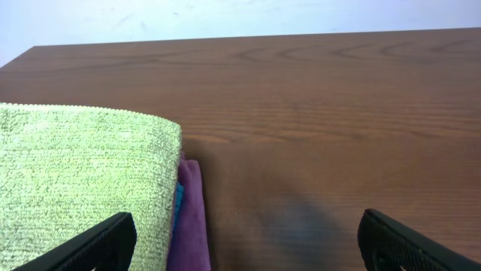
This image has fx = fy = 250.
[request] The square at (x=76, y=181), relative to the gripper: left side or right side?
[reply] Left.
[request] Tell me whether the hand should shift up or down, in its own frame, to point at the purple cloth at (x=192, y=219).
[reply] Down.
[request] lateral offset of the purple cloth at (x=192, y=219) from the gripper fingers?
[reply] Left by 4.6 centimetres.
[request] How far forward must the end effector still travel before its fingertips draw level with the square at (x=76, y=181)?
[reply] 6.5 centimetres.
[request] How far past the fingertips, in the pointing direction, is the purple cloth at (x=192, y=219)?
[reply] 9.6 centimetres.
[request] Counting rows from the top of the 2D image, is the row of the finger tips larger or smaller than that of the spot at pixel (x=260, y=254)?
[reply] Smaller.
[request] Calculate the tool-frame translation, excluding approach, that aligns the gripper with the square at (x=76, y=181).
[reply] Left by 11.4 centimetres / down by 2.9 centimetres.
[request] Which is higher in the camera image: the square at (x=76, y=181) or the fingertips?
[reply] The square at (x=76, y=181).
